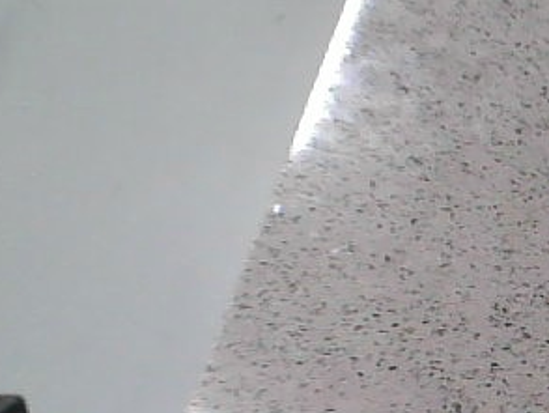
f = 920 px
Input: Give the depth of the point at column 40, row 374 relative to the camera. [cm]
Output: 137 centimetres
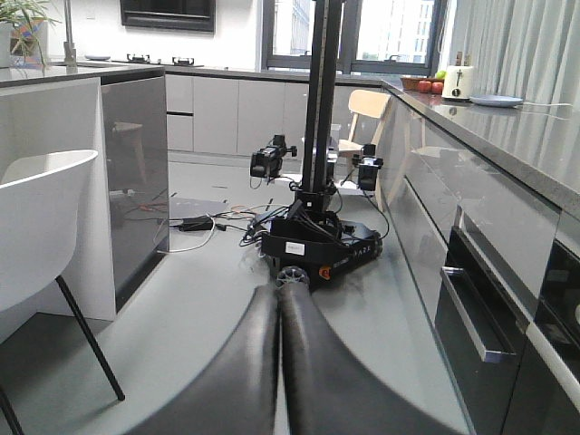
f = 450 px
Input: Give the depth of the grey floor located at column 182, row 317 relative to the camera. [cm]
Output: 178 centimetres
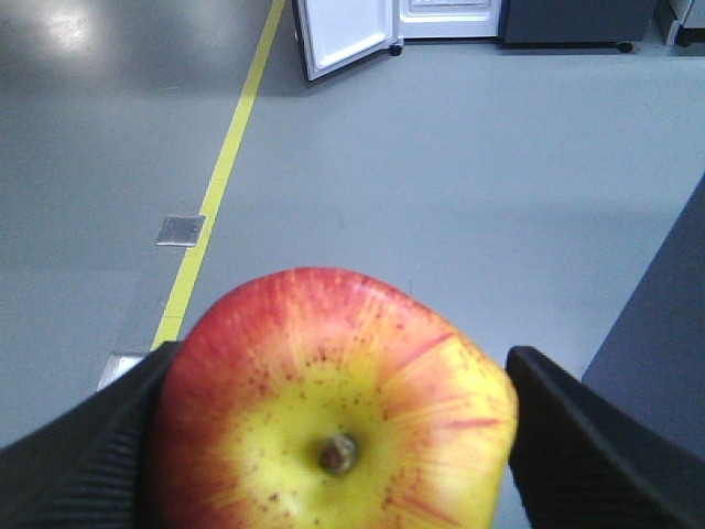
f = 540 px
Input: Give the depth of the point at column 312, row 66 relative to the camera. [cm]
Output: 186 centimetres
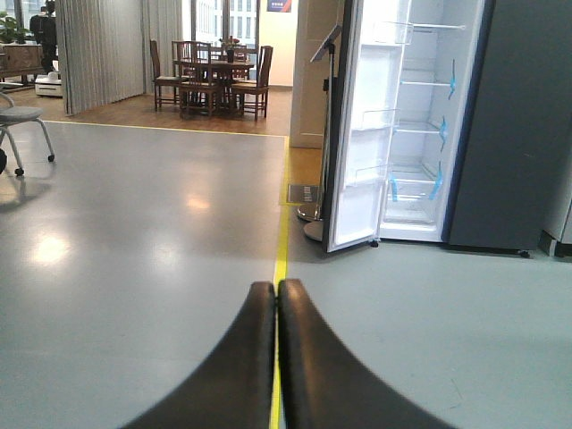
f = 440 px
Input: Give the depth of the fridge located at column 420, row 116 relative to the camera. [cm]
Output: 270 centimetres
